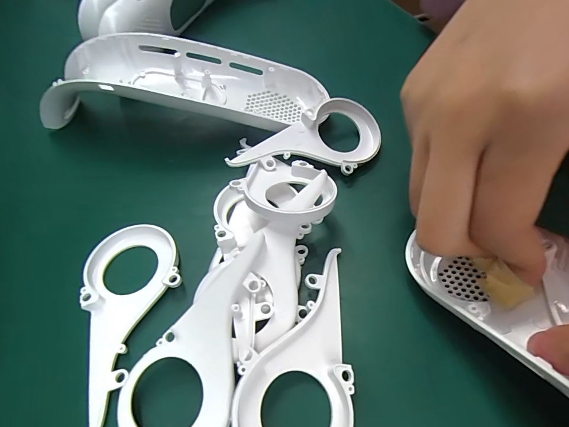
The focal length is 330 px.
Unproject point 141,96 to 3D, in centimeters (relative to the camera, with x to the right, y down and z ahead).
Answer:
(-8.4, -6.9, 19.5)

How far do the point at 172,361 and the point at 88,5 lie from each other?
0.943 ft

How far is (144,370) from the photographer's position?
0.132 m

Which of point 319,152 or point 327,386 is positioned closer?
point 327,386

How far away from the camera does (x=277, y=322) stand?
0.468 ft

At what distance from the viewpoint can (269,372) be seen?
0.132 metres

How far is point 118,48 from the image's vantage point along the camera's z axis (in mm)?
221

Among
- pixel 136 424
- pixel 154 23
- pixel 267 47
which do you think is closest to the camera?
pixel 136 424

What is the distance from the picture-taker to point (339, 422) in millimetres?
126

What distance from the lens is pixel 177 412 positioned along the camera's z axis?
12.6 cm

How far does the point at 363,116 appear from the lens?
20.7cm

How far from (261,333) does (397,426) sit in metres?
0.067

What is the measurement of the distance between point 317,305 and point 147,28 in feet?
0.804

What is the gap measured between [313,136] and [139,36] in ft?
0.430

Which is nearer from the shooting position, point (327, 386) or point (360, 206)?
point (327, 386)

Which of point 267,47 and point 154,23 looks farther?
point 267,47

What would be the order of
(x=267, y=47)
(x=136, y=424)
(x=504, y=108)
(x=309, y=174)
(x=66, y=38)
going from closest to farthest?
(x=504, y=108), (x=136, y=424), (x=309, y=174), (x=267, y=47), (x=66, y=38)

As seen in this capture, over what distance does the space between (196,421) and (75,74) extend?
0.242 m

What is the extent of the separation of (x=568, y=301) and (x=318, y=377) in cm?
10.4

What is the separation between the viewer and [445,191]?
114mm

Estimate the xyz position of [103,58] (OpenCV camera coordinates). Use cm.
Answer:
(-12.3, -10.5, 22.6)

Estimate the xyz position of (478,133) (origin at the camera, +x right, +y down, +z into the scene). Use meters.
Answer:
(0.061, -0.025, 0.104)

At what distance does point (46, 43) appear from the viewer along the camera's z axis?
0.456m
